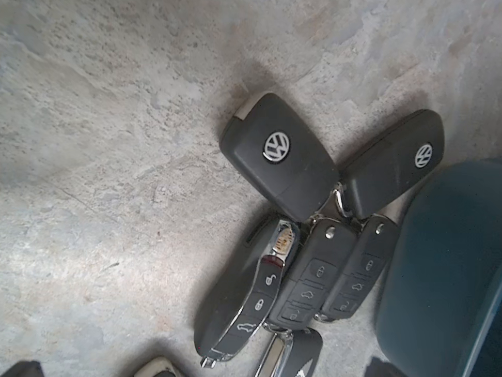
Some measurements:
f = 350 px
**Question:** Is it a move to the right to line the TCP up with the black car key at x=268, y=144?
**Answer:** Yes

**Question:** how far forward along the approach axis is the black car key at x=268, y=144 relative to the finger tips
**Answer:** 0.071 m

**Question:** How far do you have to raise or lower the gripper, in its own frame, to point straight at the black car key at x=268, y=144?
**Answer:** 0.035 m up

